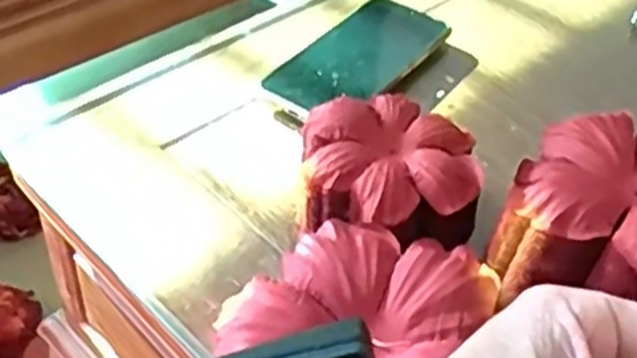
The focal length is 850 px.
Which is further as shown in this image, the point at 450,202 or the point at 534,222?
the point at 450,202

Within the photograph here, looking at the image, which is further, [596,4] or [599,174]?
[596,4]

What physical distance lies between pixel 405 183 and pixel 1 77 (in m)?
0.666

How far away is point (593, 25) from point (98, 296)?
448mm

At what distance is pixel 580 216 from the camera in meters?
0.415

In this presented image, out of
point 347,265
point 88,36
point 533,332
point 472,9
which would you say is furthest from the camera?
point 88,36

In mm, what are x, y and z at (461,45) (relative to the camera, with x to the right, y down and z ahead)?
(114, -106, 667)

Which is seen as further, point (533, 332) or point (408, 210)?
point (408, 210)

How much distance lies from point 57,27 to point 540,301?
33.38 inches

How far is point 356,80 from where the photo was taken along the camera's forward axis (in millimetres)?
603

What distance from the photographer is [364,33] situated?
63.1cm

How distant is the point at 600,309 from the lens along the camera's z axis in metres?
0.269

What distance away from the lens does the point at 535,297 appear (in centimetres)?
27.4

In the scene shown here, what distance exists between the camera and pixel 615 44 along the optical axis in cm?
69.6

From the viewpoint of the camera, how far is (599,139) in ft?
1.481

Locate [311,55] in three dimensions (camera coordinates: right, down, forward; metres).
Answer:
(-0.005, -0.089, 0.609)

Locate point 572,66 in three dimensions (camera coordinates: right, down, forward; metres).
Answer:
(0.205, -0.090, 0.674)

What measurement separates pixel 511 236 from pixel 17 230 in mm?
855

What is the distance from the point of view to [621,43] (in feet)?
2.295

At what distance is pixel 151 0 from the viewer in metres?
1.069

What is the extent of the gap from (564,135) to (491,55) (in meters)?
0.208

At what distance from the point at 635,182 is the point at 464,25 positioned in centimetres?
27.1

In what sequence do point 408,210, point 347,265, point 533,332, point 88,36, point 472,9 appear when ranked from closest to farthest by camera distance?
point 533,332 < point 347,265 < point 408,210 < point 472,9 < point 88,36
